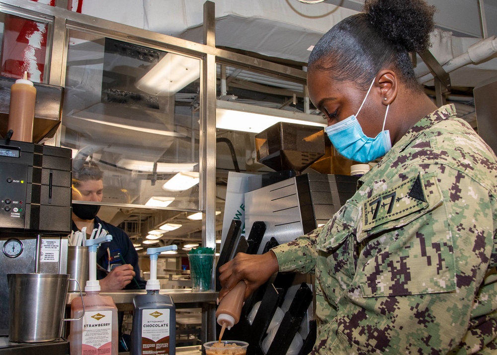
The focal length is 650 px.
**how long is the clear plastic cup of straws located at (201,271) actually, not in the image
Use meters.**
0.11

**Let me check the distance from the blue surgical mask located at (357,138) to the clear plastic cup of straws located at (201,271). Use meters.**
0.74

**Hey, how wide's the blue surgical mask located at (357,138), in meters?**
0.17

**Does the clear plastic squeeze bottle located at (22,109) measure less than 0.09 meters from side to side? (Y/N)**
Y

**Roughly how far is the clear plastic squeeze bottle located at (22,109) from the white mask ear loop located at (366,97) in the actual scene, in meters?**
0.78

